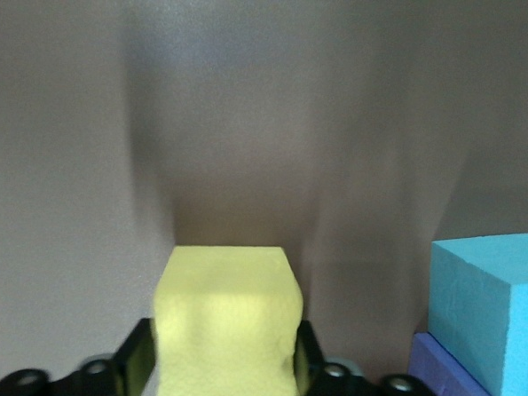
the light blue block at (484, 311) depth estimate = 157 mm
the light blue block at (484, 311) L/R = Right
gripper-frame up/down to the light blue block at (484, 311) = Up 19 mm
